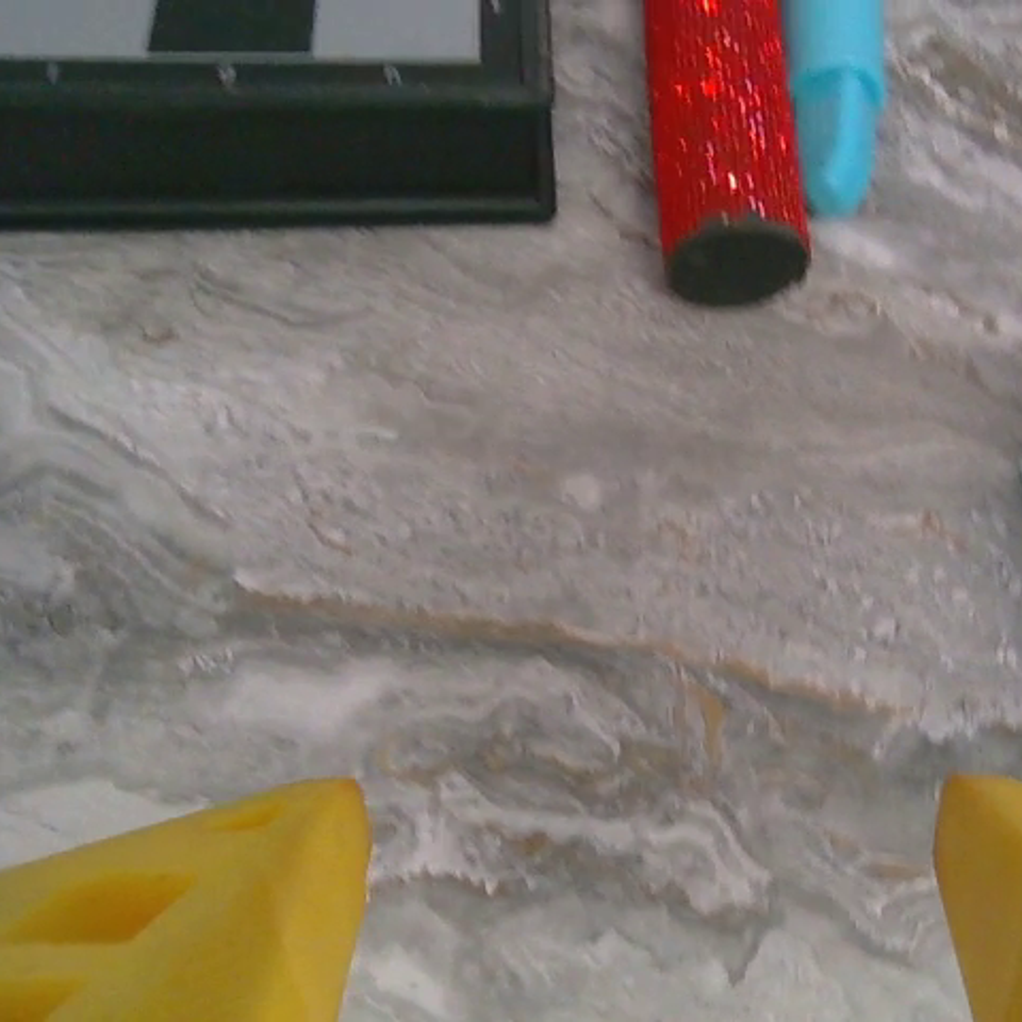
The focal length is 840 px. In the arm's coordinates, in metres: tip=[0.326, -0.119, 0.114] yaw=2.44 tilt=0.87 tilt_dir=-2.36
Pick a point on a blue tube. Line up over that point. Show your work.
Blue tube: at (833, 37)
Spot straight below the gripper: (605, 855)
Offset right in the image: about 0.061 m
Offset up in the image: about 0.218 m
Image right, in the arm's axes = (cos(yaw), sin(yaw)) = (cos(2.44), sin(2.44)) = (-0.764, 0.645)
Image up, in the arm's axes = (-sin(yaw), cos(yaw)) = (-0.645, -0.764)
Move = offset right * image right + offset up * image up = 0.061 * (-0.764, 0.645) + 0.218 * (-0.645, -0.764) = (-0.187, -0.127) m
New position = tip + move = (0.326, -0.119) + (-0.187, -0.127) = (0.139, -0.246) m
Length of the move = sqrt((-0.187)^2 + (-0.127)^2) = 0.226 m
Already lined up (within 0.02 m)? 0.226 >= 0.02, so no
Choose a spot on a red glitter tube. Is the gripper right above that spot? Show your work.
Red glitter tube: at (729, 182)
Spot straight below the gripper: (605, 855)
Offset right in the image: about 0.026 m
Offset up in the image: about 0.155 m
Image right, in the arm's axes = (cos(yaw), sin(yaw)) = (cos(2.44), sin(2.44)) = (-0.764, 0.645)
Image up, in the arm's axes = (-sin(yaw), cos(yaw)) = (-0.645, -0.764)
Move = offset right * image right + offset up * image up = 0.026 * (-0.764, 0.645) + 0.155 * (-0.645, -0.764) = (-0.120, -0.102) m
New position = tip + move = (0.326, -0.119) + (-0.120, -0.102) = (0.206, -0.221) m
Length of the move = sqrt((-0.120)^2 + (-0.102)^2) = 0.157 m
Lined up (within 0.02 m)? 0.157 >= 0.02, so no
